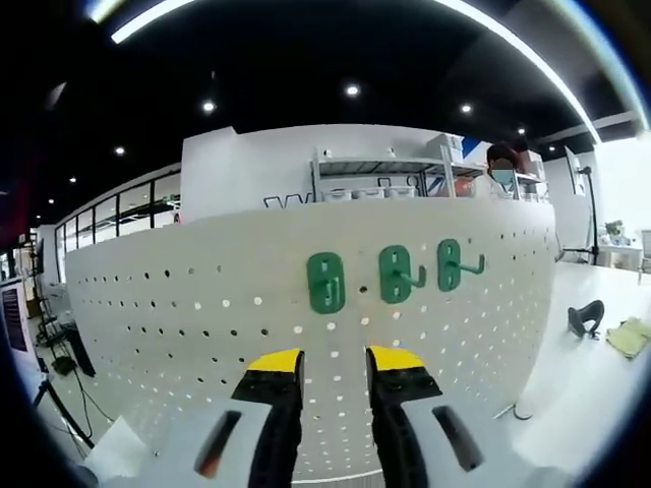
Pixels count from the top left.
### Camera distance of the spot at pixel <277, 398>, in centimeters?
About 6.9 cm.

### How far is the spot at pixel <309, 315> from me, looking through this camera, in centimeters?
About 15.0 cm.

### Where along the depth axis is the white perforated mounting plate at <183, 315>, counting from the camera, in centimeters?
About 13.9 cm.

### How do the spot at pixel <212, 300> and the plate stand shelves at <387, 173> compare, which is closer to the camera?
The spot at pixel <212, 300>.

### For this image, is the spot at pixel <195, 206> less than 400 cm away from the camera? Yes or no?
Yes.

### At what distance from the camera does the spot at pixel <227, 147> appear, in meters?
About 2.225 m.

